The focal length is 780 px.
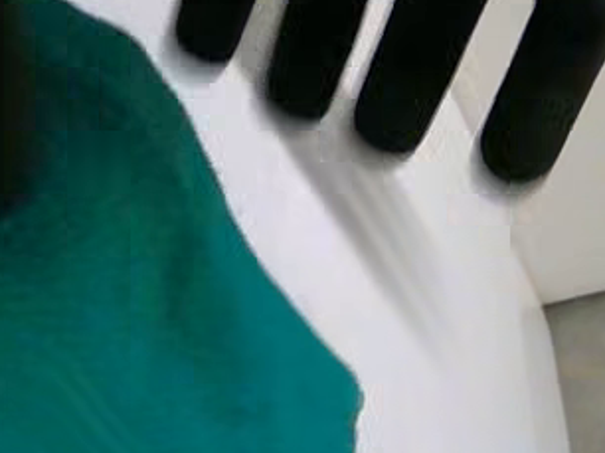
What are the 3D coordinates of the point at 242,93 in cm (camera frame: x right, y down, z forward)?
(-2.3, -5.0, 29.5)

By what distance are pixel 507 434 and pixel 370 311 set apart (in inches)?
8.70

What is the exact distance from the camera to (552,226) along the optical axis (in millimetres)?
804

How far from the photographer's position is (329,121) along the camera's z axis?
0.374 metres

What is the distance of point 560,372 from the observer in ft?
2.747

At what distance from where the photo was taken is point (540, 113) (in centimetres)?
13.2

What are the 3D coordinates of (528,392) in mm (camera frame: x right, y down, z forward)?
(182, 134, 644)

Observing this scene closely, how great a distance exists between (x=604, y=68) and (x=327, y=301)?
477 mm

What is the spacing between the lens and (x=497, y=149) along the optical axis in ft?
0.450

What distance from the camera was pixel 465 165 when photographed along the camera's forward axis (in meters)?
0.662

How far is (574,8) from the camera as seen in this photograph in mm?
126

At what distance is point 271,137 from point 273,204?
31 millimetres

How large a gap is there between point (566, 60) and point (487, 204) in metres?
0.586

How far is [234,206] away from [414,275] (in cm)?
18.2

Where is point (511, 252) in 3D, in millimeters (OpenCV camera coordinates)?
(202, 25, 774)

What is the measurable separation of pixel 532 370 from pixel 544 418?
4.1cm

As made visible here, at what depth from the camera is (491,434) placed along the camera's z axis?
481mm

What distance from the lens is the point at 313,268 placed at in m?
0.309
